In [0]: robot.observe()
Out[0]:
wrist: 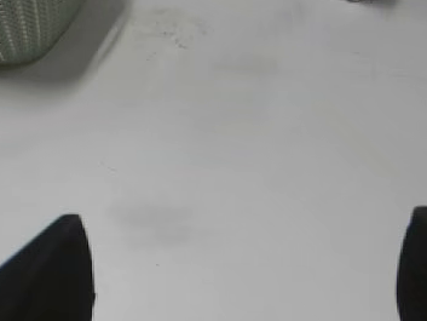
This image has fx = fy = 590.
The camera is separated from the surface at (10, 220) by 372 mm.
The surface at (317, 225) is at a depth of 369 mm.
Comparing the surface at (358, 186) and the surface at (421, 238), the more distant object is the surface at (358, 186).
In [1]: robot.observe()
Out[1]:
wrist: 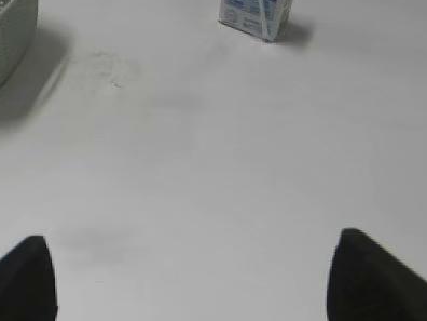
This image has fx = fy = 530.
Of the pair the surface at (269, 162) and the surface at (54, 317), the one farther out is the surface at (269, 162).
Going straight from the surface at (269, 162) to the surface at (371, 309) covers 324 mm.
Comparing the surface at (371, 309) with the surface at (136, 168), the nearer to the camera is the surface at (371, 309).
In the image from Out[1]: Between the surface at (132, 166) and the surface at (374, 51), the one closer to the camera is the surface at (132, 166).
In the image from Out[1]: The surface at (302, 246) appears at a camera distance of 373 mm.
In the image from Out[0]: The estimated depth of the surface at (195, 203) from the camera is 379 mm.
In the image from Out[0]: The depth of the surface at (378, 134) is 415 mm.
